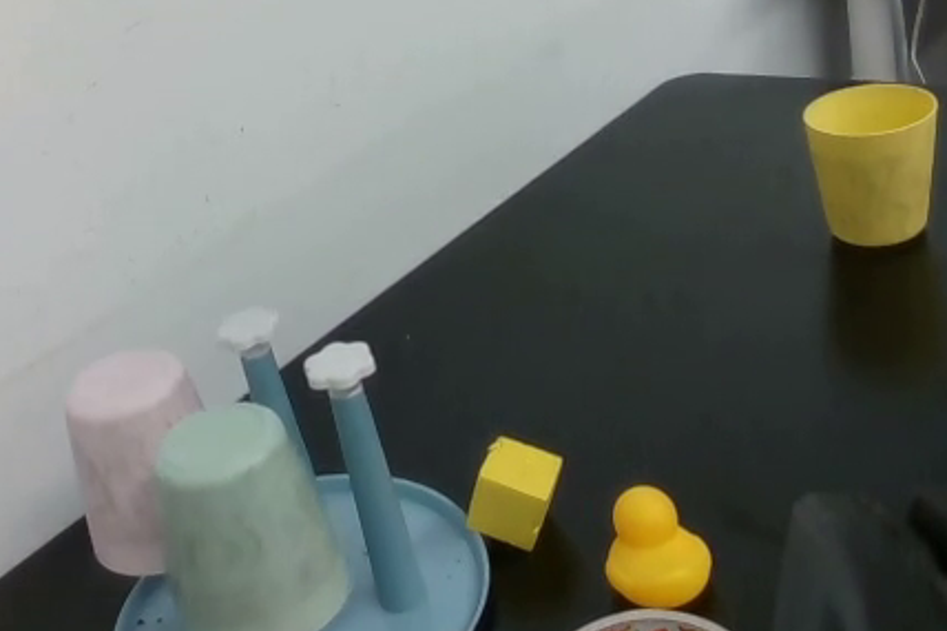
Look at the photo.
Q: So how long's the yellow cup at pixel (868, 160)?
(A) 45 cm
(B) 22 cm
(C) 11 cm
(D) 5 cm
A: (C)
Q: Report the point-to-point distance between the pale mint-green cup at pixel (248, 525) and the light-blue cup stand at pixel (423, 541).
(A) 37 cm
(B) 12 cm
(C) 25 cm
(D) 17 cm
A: (D)
